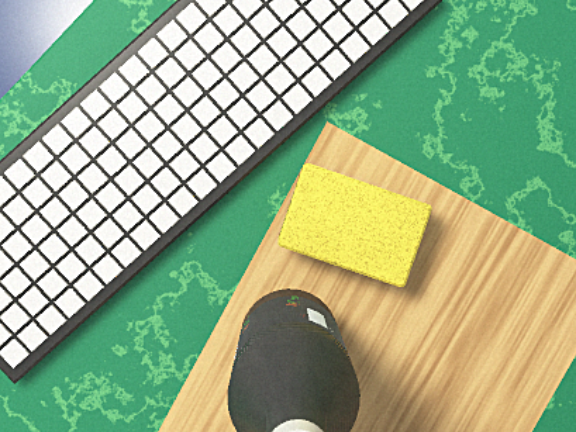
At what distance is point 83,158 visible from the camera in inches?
26.67

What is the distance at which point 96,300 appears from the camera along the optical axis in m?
0.686

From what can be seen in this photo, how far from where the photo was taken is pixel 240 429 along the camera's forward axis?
509mm

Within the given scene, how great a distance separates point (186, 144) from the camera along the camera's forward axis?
0.681 m

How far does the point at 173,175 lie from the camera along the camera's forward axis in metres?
0.680

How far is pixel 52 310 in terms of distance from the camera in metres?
0.683

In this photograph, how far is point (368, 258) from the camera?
66.2cm

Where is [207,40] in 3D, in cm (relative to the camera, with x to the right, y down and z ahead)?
(-5.9, -12.9, 67.4)

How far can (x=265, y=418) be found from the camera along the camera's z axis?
0.462m

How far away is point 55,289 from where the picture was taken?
68.2cm

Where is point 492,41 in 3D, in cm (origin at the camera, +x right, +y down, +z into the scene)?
(15.5, -13.3, 69.3)
